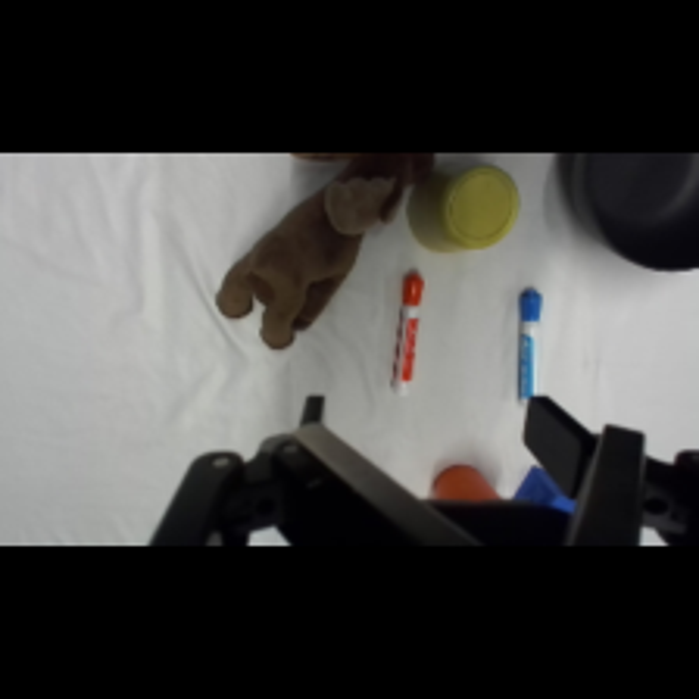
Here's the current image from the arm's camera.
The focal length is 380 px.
Tell me the distance between the camera and the red pen at [407, 329]. I need it in mm. No need to be exact. Say it as you would aloud. three hundred seventy-one millimetres
Farther one, the surface at [388, 510] or the blue pen at [528, 344]? the blue pen at [528, 344]
please estimate depth for the surface at [39, 232]
I need it in mm. No need to be exact. Say it as you would aloud. three hundred forty-three millimetres
Would you say the surface at [675, 307] sits under 300 millimetres away from the camera? Reply YES or NO. NO
Is it the surface at [372, 457] or the surface at [63, 173] that's farther from the camera? the surface at [372, 457]
